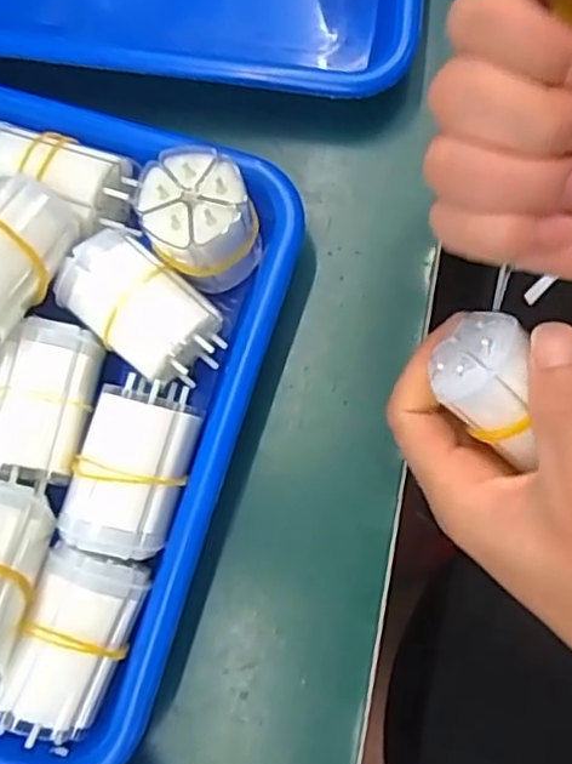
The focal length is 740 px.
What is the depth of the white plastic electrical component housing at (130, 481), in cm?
27.7
